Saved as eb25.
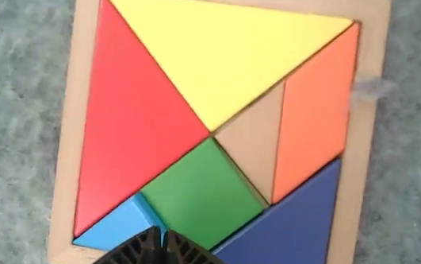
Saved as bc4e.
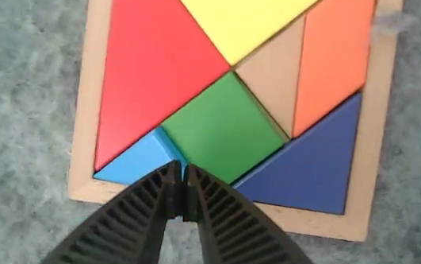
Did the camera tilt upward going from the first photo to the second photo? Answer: no
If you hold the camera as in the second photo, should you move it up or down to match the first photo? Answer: up
